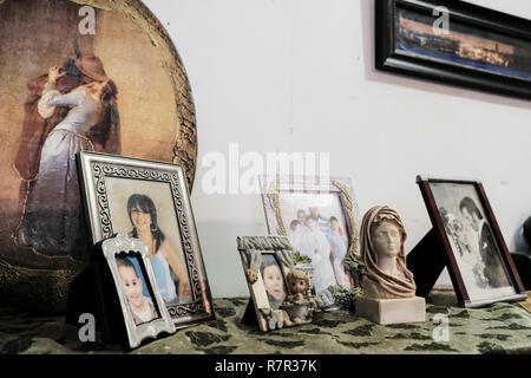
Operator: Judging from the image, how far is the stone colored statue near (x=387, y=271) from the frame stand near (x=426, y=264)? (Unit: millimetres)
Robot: About 140 millimetres apart.
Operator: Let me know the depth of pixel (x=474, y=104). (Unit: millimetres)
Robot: Somewhere near 1256 millimetres.
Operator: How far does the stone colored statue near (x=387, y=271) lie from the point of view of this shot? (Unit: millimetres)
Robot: About 819 millimetres from the camera.
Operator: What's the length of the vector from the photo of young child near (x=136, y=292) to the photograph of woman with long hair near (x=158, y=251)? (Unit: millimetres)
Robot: roughly 85 millimetres
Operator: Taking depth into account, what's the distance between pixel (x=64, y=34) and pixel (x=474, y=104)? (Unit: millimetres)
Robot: Around 826 millimetres.
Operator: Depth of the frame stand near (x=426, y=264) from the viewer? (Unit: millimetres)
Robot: Estimated at 932 millimetres.
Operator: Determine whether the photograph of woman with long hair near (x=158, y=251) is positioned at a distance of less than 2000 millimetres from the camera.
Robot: Yep.
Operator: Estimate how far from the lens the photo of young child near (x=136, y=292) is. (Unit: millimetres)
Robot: Estimated at 667 millimetres.
